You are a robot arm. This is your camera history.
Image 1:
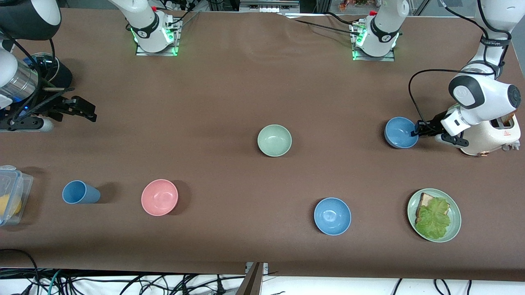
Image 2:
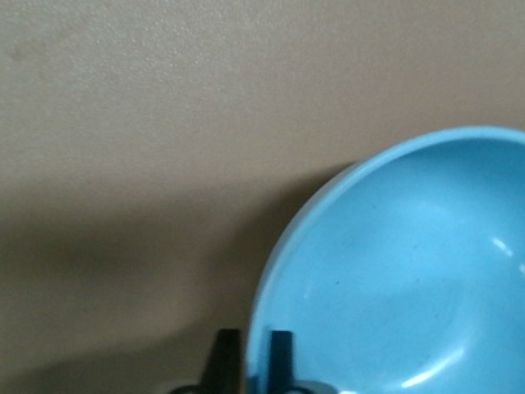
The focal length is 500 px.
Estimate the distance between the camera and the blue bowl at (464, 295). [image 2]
7.9 inches
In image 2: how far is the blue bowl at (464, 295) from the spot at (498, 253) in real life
0.8 inches
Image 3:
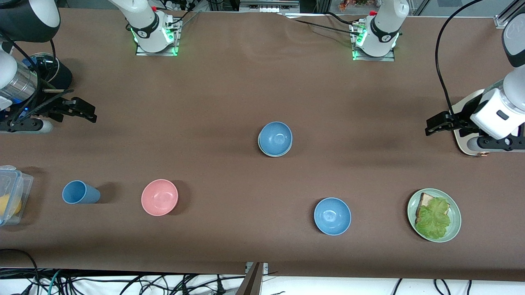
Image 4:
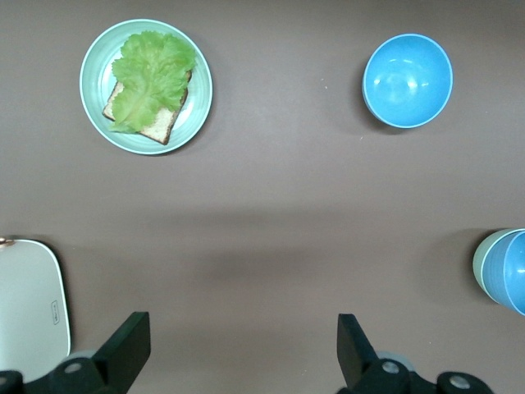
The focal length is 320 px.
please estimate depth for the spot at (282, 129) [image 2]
7.1 inches
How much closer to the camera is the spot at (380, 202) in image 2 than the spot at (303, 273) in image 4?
14.5 inches
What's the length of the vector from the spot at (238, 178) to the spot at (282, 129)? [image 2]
0.9 inches
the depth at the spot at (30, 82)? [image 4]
19.4 inches
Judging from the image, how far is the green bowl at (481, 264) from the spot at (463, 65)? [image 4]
12.9 inches
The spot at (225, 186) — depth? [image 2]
7.0 inches
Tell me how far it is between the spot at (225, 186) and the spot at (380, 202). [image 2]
2.3 inches
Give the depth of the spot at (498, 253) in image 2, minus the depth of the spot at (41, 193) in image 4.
-12.8 inches
